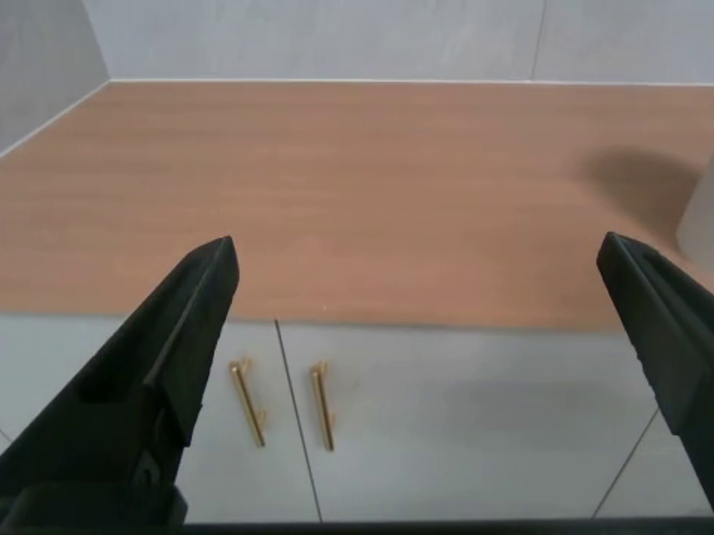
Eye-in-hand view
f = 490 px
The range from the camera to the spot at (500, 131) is 0.67 metres.
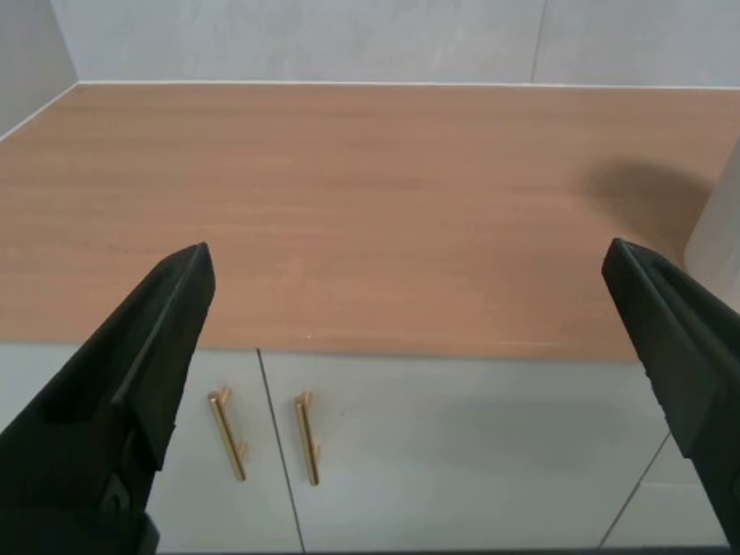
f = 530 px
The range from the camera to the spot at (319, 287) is 0.47 metres.
